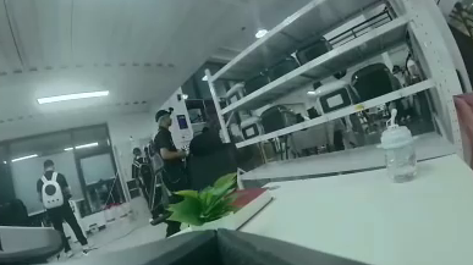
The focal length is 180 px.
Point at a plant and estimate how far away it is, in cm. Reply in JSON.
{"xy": [207, 200], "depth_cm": 37.4}
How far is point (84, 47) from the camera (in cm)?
205.4
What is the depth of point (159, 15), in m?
2.047
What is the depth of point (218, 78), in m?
2.096
